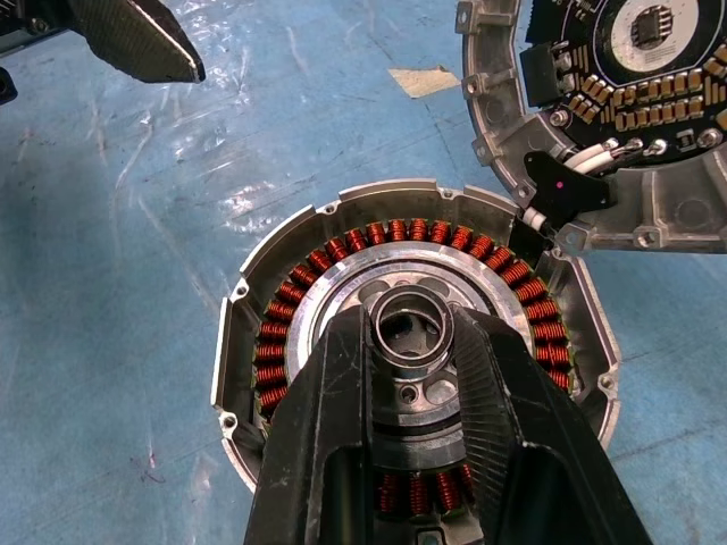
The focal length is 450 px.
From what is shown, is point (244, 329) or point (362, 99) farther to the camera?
point (362, 99)

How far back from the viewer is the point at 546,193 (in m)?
0.109

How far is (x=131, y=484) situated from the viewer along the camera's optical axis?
134 millimetres

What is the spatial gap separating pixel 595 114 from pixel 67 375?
0.599 feet

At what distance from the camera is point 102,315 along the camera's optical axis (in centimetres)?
17.0

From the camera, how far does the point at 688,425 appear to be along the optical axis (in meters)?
0.121

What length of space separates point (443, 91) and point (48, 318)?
192mm

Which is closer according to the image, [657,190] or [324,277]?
[657,190]

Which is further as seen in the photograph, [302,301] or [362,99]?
[362,99]

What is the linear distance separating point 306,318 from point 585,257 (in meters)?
0.093

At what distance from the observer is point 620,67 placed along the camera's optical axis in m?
0.093

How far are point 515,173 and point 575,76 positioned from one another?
26mm

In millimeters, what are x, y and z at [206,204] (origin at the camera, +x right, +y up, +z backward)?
(-65, 29, -191)

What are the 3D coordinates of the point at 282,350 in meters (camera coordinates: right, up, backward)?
(-0.019, -0.019, -0.112)

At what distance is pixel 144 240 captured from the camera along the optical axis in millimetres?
188

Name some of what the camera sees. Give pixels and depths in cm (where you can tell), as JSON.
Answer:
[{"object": "motor housing", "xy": [297, 332], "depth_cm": 11.3}, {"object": "small metal ring", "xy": [411, 304]}]

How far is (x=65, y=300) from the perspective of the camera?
0.177 meters

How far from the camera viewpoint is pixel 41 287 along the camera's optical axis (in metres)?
0.182
